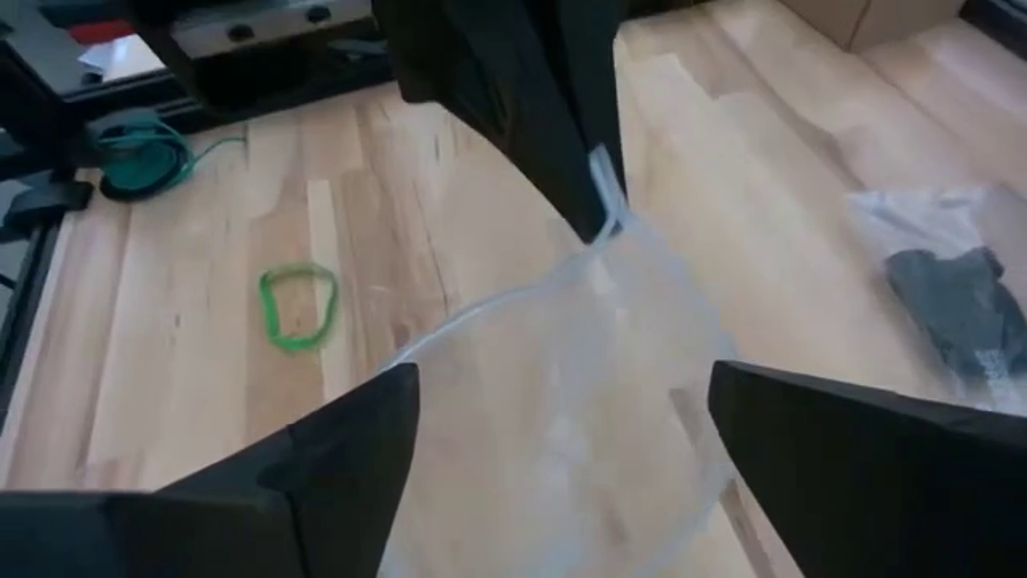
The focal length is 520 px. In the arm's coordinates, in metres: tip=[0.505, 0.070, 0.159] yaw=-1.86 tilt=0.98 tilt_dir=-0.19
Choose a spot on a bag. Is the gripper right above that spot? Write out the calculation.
Bag: pixel (572, 468)
Going straight down, the gripper lands at: (587, 529)
Gap right in the picture ≈ -0.005 m
Gap up in the picture ≈ 0.029 m
Picture right, in the arm's axes = (cos(yaw), sin(yaw)) = (cos(-1.86), sin(-1.86)) = (-0.285, -0.958)
Picture up, in the arm's axes = (-sin(yaw), cos(yaw)) = (0.958, -0.285)
Move = gap right × picture right + gap up × picture up = -0.005 × (-0.285, -0.958) + 0.029 × (0.958, -0.285) = (0.029, -0.003) m
Target = tip + move = (0.505, 0.070) + (0.029, -0.003) = (0.534, 0.067) m
Length of the move = √(0.029² + (-0.003)²) = 0.029 m
Lined up (within 0.02 m)? 0.029 ≥ 0.02, so no
